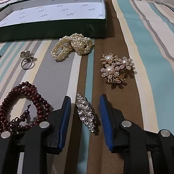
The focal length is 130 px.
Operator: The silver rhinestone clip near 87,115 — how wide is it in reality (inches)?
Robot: Roughly 0.6 inches.
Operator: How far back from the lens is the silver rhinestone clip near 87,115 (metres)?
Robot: Somewhere near 0.112 metres.
